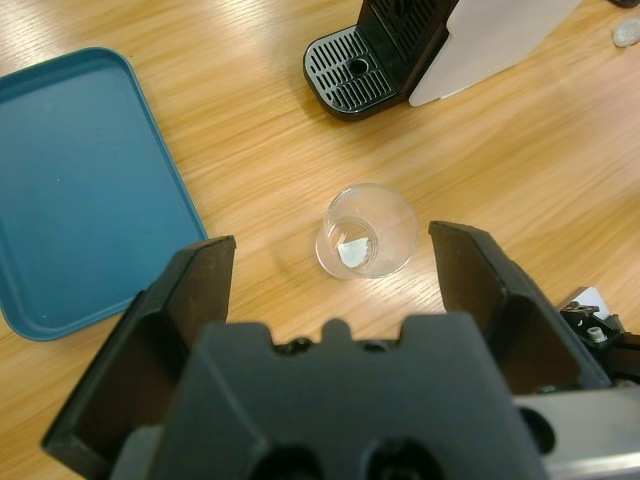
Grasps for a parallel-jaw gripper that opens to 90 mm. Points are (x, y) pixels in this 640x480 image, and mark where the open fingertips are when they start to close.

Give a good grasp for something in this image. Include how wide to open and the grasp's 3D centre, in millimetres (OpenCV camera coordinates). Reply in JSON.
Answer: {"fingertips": [[359, 229], [401, 190]], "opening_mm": 58, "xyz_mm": [51, -47, 281]}

